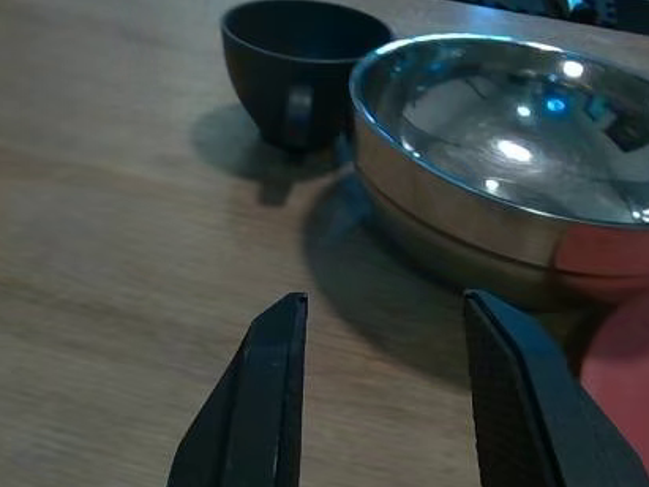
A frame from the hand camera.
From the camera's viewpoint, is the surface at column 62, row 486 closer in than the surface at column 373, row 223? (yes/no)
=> yes
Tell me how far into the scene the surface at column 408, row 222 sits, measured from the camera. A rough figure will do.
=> 26 cm
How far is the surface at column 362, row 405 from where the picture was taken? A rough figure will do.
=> 23 cm
